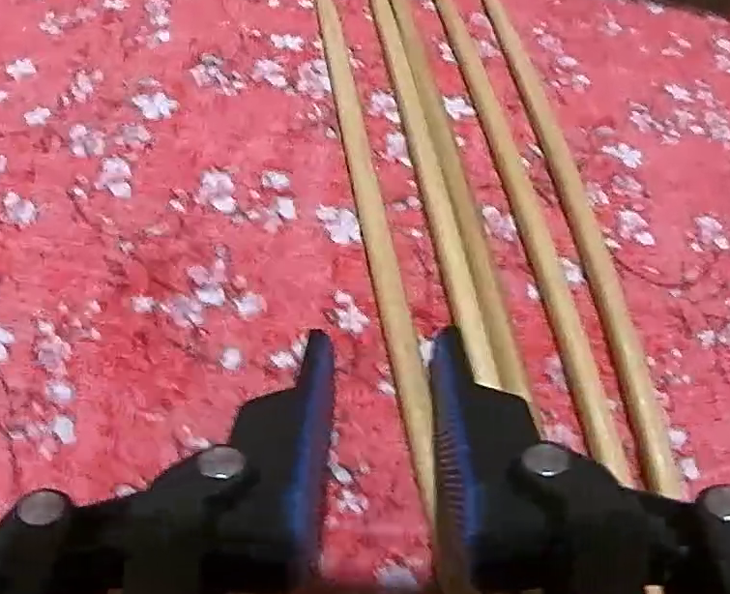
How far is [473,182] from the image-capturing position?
16.3 centimetres

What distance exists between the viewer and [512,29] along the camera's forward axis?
7.58 inches

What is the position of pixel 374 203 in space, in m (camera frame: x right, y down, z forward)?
(0.002, -0.024, 0.154)

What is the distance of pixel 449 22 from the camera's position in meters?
0.19

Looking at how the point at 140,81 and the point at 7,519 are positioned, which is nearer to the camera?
the point at 7,519

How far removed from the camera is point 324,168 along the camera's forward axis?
0.16m

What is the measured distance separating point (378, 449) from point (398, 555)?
24 mm

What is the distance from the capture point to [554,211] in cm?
16.1

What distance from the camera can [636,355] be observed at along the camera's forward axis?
0.443 feet

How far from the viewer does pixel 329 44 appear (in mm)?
183

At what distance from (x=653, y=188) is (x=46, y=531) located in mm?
178

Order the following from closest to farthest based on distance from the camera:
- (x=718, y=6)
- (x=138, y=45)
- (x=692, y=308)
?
(x=692, y=308) → (x=138, y=45) → (x=718, y=6)

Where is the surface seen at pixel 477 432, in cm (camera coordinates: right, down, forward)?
(1.7, 2.1, 9.0)

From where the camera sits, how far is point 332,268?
14.6 cm

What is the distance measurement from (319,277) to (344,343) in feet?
0.06

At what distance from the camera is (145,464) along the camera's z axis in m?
0.12

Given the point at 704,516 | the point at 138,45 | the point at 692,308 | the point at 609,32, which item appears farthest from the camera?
the point at 609,32

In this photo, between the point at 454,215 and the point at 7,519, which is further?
the point at 454,215

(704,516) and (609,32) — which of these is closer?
(704,516)

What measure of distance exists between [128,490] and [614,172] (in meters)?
0.16

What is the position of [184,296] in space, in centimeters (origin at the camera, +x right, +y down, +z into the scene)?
(-4.3, 0.1, 13.8)

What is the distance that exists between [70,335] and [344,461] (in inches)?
2.75

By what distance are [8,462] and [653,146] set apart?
205 millimetres
